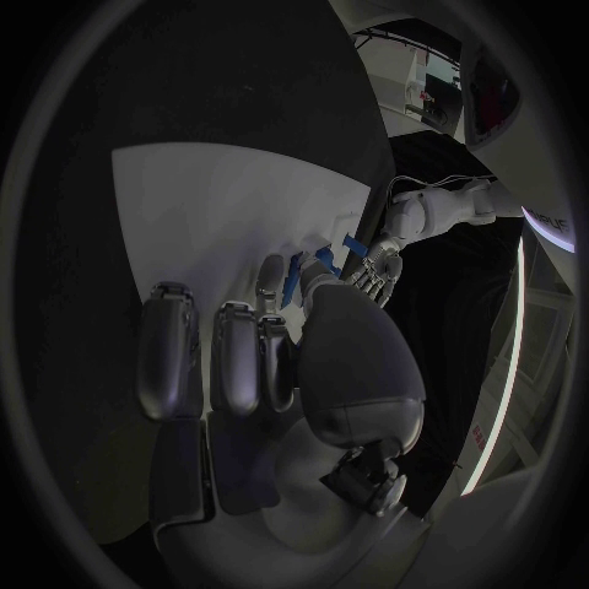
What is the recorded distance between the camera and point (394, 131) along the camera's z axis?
940 mm

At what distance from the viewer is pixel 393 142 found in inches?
35.79

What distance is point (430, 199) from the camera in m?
0.312

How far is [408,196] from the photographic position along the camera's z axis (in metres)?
0.334

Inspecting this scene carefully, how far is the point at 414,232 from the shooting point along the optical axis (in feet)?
1.075

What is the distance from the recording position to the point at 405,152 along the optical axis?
2.848 ft

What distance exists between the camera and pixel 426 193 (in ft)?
1.037
